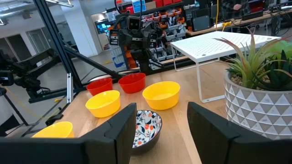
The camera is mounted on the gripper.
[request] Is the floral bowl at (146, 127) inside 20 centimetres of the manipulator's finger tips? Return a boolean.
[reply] false
